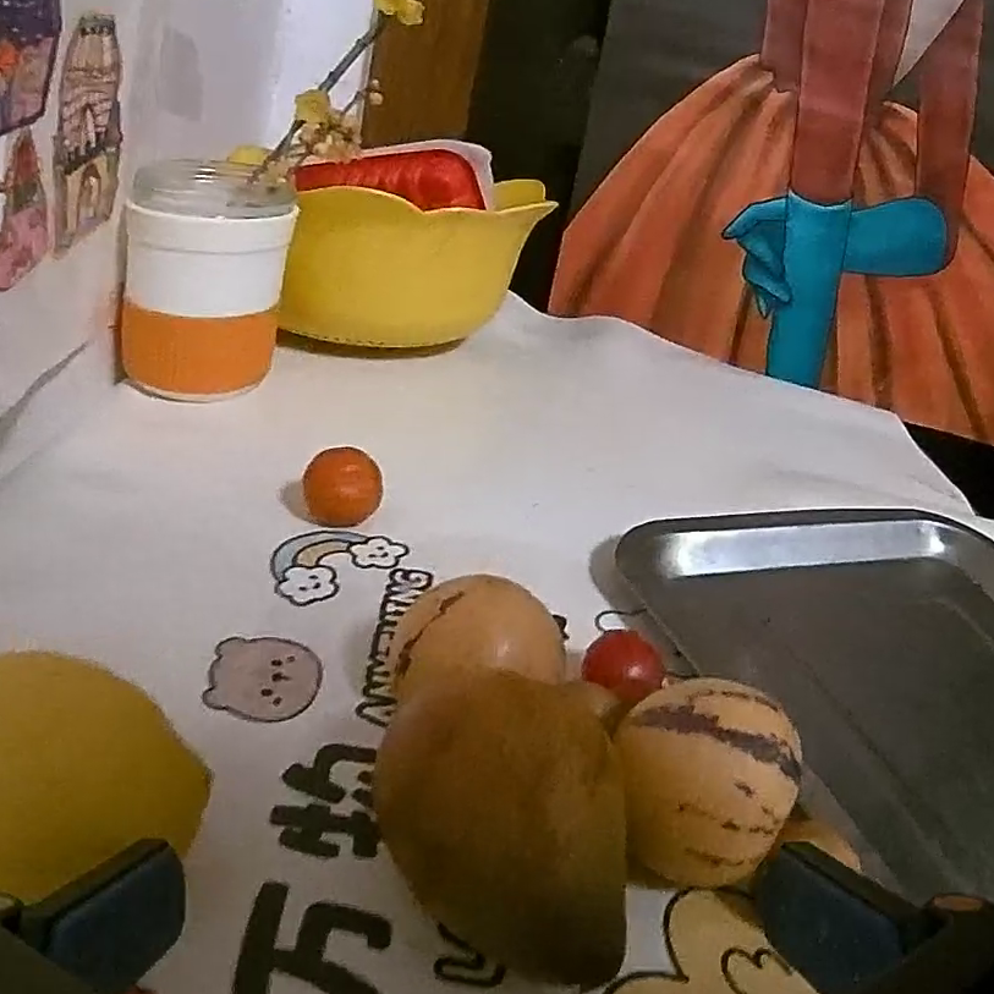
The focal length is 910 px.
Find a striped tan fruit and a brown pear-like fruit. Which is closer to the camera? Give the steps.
Striped tan fruit: at (712, 761), depth ≈ 18.9 cm
Brown pear-like fruit: at (501, 805), depth ≈ 16.6 cm
Depths: 16.6 < 18.9
Closer: brown pear-like fruit
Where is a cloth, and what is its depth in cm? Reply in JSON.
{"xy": [135, 545], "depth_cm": 30.0}
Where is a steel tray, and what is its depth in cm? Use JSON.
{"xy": [984, 743], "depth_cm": 27.9}
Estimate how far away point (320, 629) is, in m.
0.28
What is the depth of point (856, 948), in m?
0.11
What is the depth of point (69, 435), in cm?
35.9
